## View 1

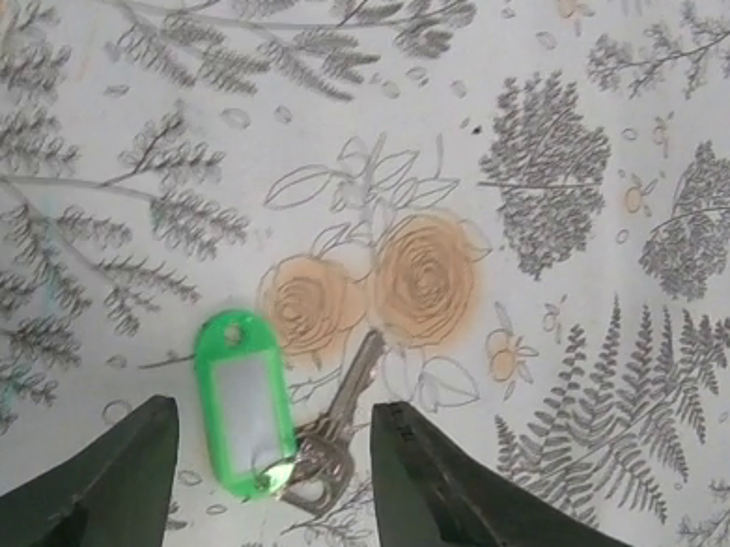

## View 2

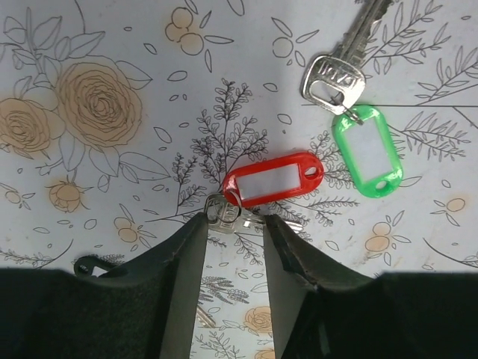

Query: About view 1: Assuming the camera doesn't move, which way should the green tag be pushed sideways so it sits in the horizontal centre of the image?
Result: right
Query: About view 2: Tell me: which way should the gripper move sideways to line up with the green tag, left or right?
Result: right
